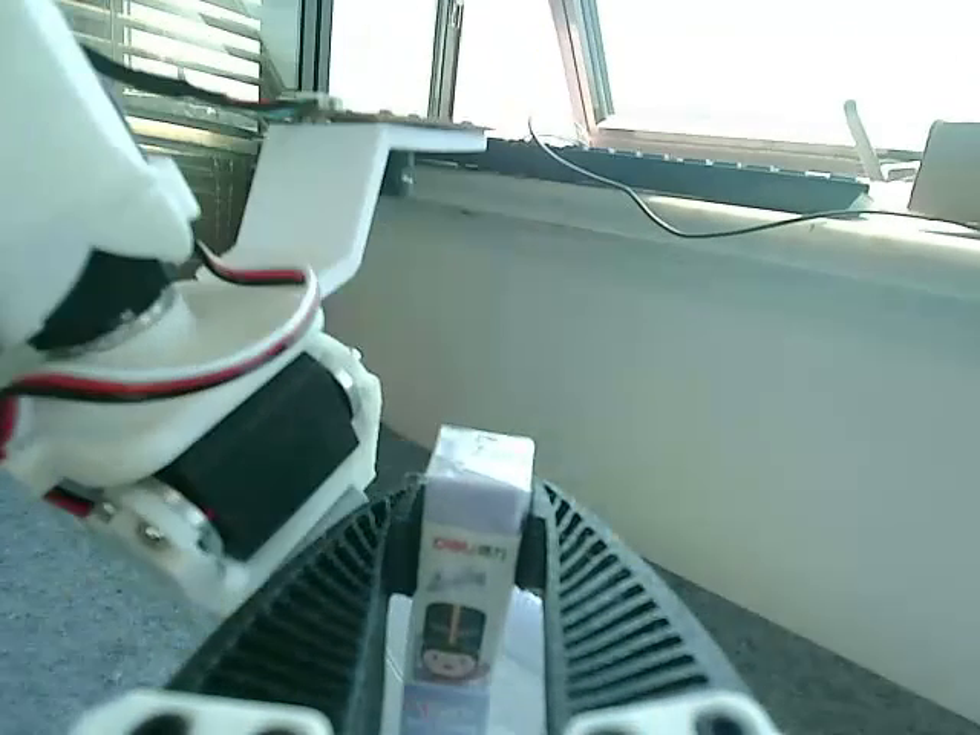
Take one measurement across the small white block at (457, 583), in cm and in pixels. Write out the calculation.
True size ≈ 1.7 cm
Edge pixels: (416, 579), (513, 590)
Size in the image = √((513 - 416)² + (590 - 579)²) = 98 px
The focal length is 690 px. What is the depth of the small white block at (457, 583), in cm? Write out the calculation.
Distance from the camera = focal length × true size / size in the image = 690 × 1.7 / 98 = 12.0 cm
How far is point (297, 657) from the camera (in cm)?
8.3
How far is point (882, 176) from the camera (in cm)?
73.7
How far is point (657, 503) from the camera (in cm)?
51.5
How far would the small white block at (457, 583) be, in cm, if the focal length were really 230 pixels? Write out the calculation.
Distance from the camera = focal length × true size / size in the image = 230 × 1.7 / 98 = 4.0 cm
